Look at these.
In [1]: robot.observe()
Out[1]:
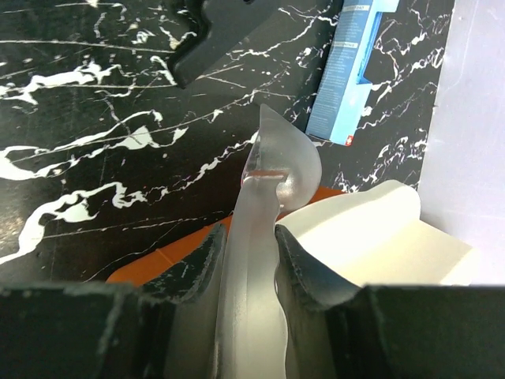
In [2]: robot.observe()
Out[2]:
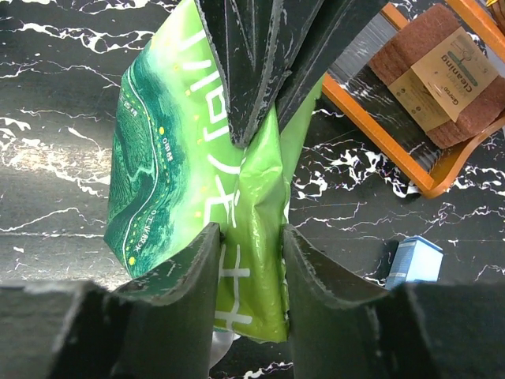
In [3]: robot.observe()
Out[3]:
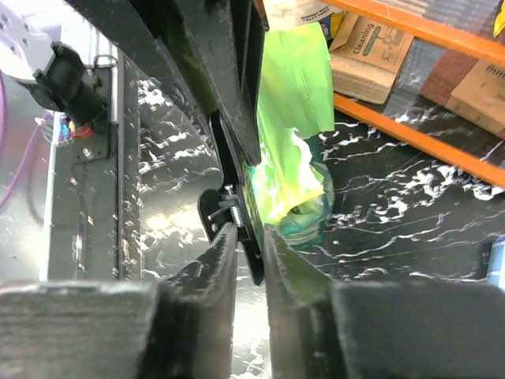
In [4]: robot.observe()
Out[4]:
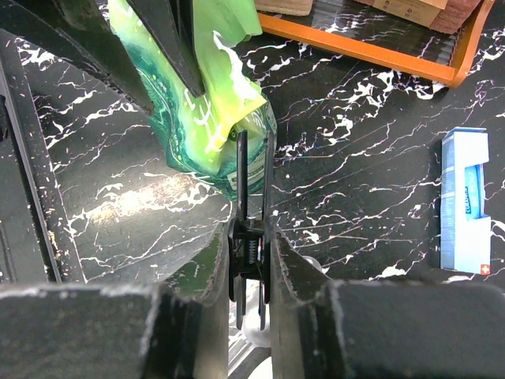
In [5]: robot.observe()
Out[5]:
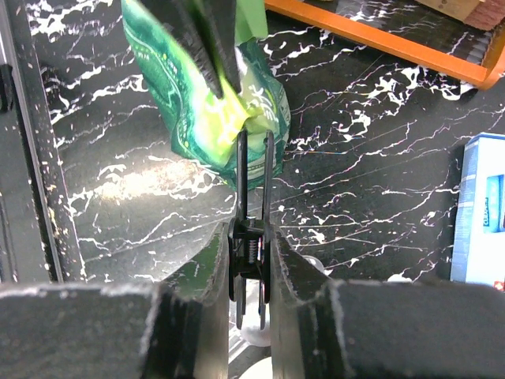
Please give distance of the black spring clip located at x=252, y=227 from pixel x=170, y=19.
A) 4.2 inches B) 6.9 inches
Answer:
A
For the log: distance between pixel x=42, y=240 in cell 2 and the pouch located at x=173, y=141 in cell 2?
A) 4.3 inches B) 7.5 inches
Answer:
B
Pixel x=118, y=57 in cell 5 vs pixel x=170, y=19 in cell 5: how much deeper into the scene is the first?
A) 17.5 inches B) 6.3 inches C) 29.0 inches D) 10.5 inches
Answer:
D
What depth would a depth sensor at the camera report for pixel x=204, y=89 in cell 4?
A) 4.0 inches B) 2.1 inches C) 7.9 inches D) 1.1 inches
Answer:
C
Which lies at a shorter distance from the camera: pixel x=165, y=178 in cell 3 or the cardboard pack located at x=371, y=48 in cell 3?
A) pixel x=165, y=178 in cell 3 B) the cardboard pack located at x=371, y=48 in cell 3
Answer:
B
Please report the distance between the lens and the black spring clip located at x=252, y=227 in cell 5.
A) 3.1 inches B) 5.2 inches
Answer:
B
